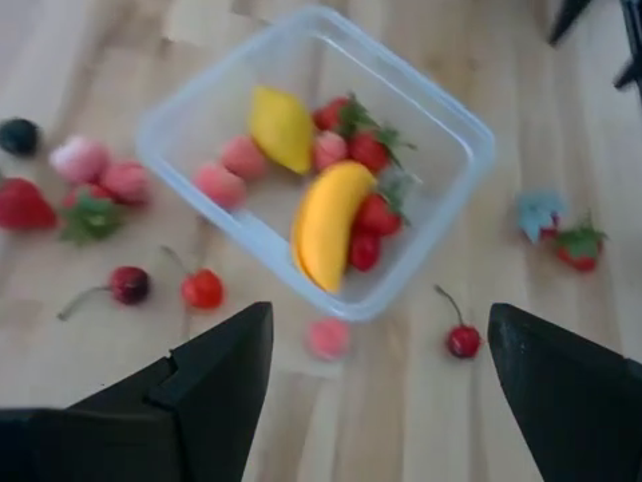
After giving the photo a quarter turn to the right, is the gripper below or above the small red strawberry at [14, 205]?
below
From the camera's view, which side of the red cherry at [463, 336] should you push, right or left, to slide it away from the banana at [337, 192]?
left
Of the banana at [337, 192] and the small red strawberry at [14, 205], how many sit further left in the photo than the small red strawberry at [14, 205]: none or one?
none
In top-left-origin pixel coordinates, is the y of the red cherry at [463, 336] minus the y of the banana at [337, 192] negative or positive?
positive
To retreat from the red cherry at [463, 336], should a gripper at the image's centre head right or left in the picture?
left
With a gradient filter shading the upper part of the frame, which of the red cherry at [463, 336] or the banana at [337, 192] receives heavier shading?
the banana
